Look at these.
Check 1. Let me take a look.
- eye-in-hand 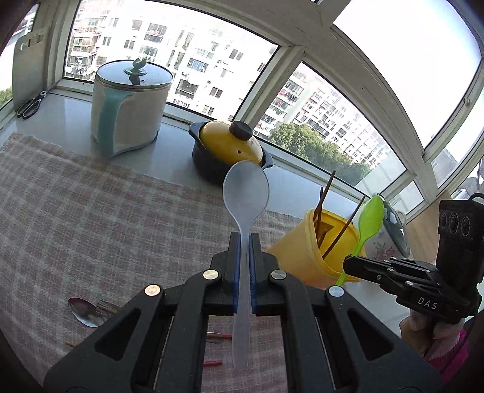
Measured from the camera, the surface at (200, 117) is 0.50 m away.
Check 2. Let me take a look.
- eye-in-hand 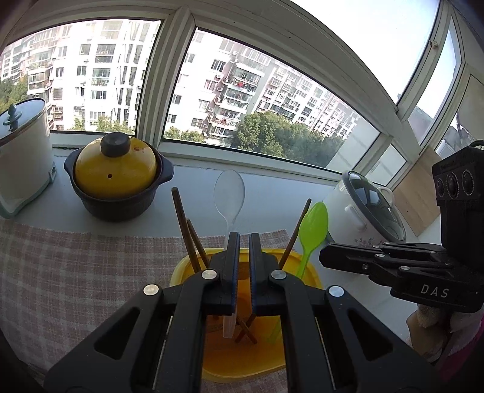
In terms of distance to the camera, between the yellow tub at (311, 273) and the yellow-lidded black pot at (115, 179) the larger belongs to the yellow-lidded black pot.
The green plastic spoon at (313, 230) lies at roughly 0.13 m from the camera.
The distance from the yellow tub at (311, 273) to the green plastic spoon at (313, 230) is 0.07 m.
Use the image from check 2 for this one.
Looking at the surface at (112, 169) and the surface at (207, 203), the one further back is the surface at (207, 203).
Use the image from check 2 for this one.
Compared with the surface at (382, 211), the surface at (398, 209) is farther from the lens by 0.69 m.
